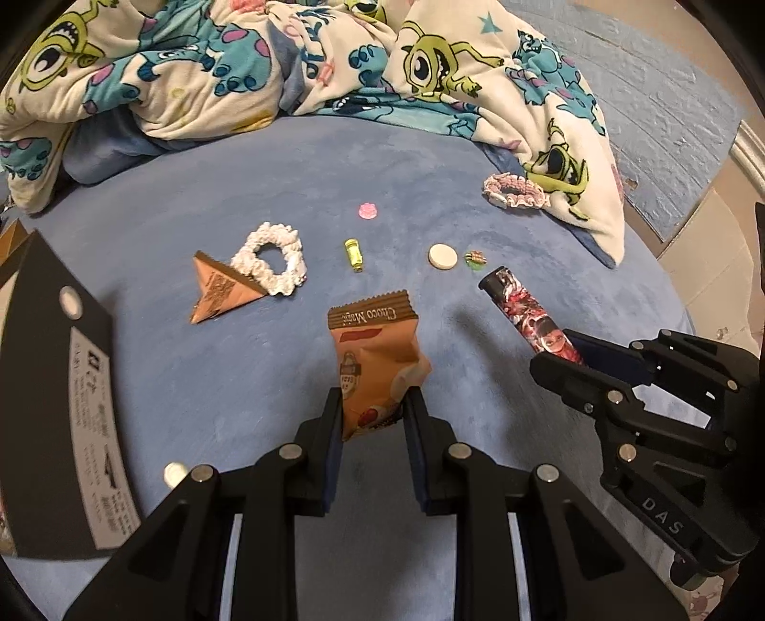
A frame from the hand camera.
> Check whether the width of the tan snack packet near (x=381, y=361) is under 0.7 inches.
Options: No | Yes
No
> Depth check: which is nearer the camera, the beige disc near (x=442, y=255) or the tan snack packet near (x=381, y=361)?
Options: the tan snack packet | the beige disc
the tan snack packet
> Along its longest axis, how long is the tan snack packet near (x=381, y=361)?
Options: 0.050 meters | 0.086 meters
0.050 meters
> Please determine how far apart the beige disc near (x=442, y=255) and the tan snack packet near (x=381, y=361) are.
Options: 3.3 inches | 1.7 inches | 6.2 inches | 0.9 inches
6.2 inches
